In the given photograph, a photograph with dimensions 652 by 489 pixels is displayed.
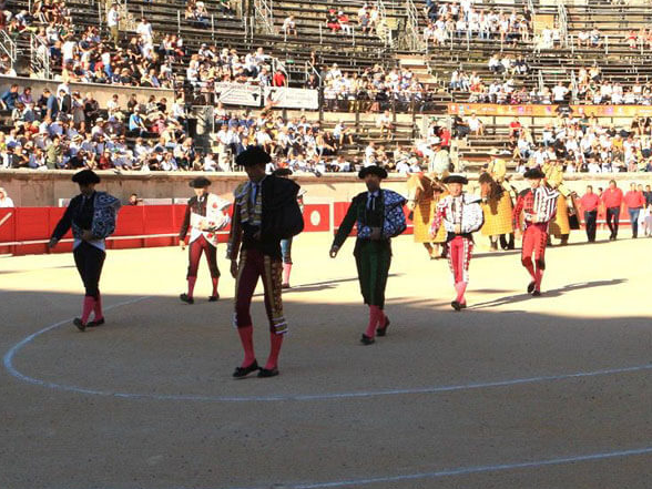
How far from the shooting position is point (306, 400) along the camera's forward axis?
9.05m

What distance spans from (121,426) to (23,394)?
1.61 meters

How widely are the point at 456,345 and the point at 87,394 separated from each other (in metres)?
3.89

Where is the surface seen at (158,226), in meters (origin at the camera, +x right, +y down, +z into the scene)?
(-4.21, -0.45, 30.63)

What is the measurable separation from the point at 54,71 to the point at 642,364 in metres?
27.7

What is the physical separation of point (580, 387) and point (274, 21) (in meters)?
38.1

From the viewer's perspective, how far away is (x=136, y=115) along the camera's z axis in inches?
1344

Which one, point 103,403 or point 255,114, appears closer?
point 103,403

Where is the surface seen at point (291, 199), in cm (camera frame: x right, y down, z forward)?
(-29, -38, 1027)

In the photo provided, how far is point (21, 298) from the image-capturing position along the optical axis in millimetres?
16856

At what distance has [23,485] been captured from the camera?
6.76 m

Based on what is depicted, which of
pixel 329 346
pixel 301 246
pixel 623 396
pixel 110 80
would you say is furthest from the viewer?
pixel 110 80

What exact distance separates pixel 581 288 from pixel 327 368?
788 centimetres

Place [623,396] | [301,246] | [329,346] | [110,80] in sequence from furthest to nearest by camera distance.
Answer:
[110,80], [301,246], [329,346], [623,396]

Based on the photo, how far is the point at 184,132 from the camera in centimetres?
3555

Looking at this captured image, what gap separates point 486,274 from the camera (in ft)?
66.8

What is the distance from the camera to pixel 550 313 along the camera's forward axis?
1446 cm

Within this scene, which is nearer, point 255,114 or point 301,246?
point 301,246

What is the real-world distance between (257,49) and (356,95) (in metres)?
3.82

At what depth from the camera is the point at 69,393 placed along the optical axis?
31.4ft

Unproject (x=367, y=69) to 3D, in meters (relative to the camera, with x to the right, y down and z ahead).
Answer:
(1.54, -6.50, 45.12)

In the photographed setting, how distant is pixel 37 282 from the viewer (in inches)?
774
